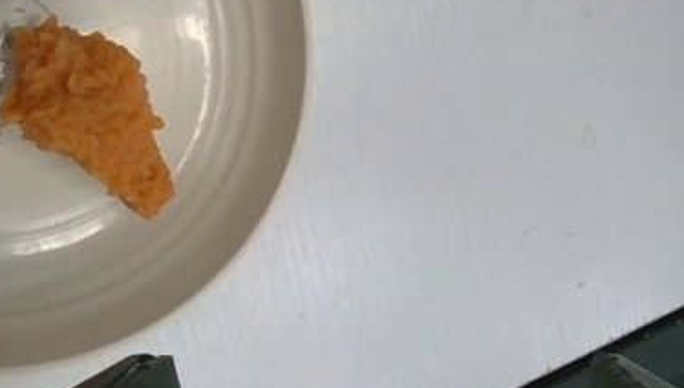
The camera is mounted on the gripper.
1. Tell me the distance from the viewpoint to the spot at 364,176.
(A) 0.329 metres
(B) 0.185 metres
(A)
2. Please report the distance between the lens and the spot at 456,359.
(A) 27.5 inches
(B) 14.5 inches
(B)
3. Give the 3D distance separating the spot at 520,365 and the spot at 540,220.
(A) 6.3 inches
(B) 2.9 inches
(B)
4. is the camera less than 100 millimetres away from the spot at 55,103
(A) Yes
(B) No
(B)
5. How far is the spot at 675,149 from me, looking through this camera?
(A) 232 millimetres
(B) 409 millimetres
(B)
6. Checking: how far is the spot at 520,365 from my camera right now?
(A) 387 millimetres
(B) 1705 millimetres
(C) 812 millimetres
(A)
